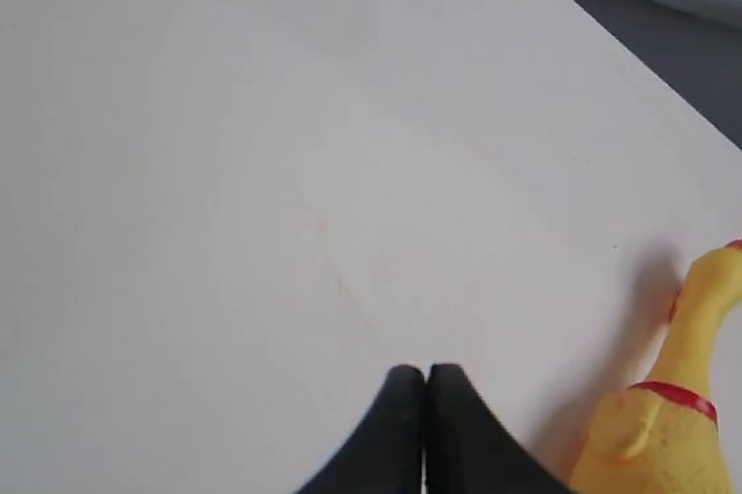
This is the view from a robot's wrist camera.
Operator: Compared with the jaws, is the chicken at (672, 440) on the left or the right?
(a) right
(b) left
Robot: a
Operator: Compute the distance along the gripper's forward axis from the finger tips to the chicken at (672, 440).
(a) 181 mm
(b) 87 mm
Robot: a
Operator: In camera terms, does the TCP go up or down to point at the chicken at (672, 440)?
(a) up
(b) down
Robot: b
